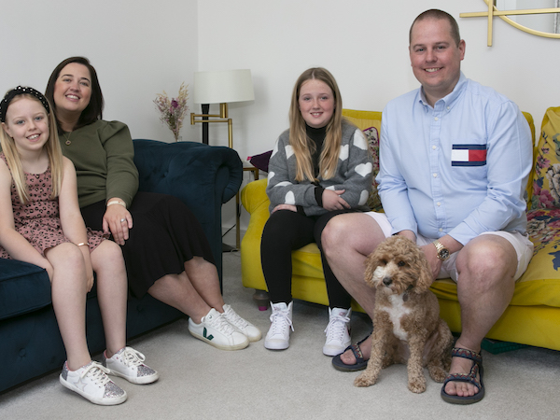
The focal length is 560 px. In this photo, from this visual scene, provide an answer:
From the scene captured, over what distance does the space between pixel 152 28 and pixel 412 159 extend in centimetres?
218

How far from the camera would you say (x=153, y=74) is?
11.5 ft

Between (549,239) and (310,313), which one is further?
(310,313)

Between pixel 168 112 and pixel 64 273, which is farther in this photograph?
pixel 168 112

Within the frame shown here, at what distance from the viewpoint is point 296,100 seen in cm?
226

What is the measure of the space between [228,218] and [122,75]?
118 centimetres

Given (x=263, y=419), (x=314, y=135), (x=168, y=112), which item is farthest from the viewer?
(x=168, y=112)

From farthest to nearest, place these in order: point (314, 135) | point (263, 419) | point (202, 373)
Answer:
point (314, 135), point (202, 373), point (263, 419)

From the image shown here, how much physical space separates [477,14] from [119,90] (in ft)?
6.51

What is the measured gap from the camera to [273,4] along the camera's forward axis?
348cm

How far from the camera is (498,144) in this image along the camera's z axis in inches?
70.9

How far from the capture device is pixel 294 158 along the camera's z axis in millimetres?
2264

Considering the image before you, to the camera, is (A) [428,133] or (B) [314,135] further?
(B) [314,135]

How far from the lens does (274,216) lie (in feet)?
7.22

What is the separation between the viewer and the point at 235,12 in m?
3.65

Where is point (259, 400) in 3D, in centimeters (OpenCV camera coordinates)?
(-6, 57, 168)

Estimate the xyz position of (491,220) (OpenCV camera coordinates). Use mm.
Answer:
(663, 34, 1773)

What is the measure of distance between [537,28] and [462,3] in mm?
385

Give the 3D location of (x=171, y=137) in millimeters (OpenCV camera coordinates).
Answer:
(-714, -475, 3698)

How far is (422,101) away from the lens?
6.36ft

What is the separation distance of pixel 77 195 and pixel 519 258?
57.6 inches

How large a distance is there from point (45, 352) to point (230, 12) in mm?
2639

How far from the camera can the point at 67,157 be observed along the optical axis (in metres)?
2.15
